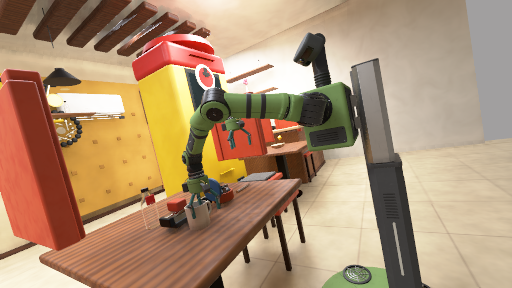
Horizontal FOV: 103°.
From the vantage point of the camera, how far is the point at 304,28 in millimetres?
4740

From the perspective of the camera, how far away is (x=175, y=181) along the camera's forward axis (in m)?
2.771

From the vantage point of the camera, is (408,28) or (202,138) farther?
(408,28)

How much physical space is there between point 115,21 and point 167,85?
192.1cm

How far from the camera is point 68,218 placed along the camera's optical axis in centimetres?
51.9

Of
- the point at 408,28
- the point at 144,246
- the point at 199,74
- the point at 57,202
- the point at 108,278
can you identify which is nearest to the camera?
the point at 57,202

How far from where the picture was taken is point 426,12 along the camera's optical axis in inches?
145.05

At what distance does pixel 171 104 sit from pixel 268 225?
1.862 metres

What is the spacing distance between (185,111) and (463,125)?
4747 millimetres

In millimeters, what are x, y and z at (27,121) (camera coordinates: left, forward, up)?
(537, 483, 53)

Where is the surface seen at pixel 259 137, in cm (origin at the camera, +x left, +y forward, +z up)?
(-2.4, 142.2, 4.5)

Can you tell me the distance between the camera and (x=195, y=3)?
3326 mm

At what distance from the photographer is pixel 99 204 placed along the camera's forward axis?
13.351ft

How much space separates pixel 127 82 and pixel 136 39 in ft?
6.017

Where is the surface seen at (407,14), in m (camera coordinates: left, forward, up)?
(-2.813, 3.815, 2.405)

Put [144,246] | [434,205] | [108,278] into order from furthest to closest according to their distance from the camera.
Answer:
[434,205]
[144,246]
[108,278]

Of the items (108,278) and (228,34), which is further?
(228,34)

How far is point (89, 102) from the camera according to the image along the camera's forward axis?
4013 mm

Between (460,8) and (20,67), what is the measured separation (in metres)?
7.580

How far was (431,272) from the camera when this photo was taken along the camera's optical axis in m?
1.265

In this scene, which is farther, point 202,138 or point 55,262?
point 55,262

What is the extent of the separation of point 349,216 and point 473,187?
4.474ft

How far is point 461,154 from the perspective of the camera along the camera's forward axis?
10.770 ft
